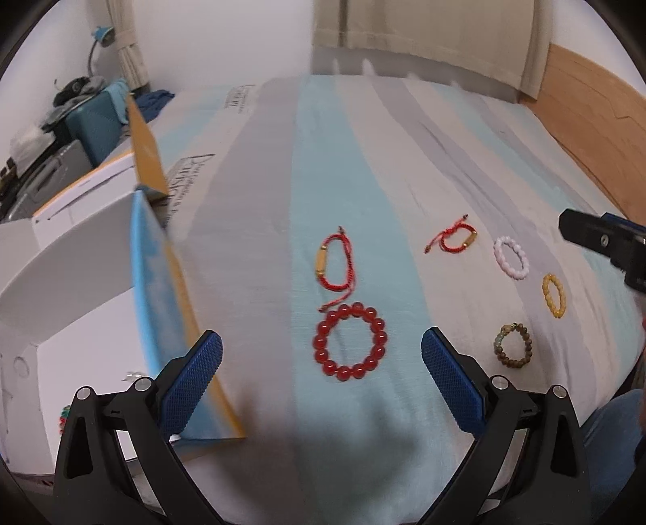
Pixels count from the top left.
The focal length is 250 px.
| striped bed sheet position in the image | (282, 181) |
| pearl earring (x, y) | Pearl earring not visible |
